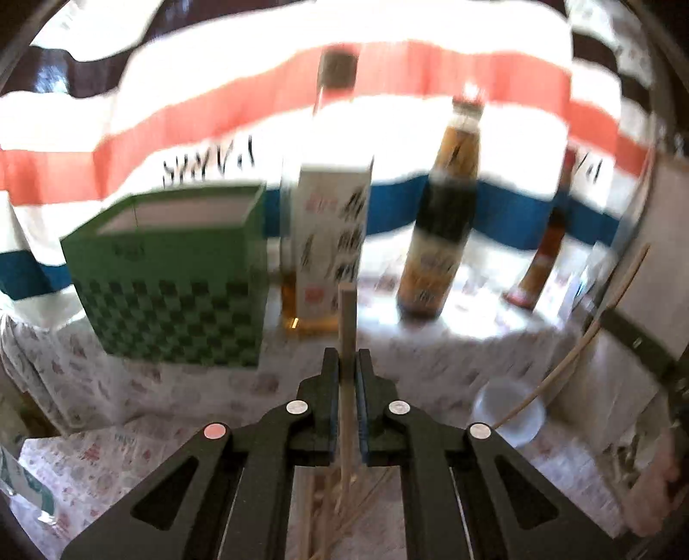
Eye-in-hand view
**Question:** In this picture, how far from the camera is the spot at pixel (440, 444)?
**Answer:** 6.2 cm

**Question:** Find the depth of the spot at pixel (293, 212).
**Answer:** 18.1 cm

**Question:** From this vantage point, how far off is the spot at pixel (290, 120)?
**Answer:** 18.8 cm

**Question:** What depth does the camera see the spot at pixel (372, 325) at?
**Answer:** 29.1 cm

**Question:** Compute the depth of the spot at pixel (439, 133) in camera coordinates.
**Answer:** 20.6 cm

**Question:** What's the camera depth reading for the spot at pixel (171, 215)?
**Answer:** 22.5 cm

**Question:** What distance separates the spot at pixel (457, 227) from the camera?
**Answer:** 23.3 cm

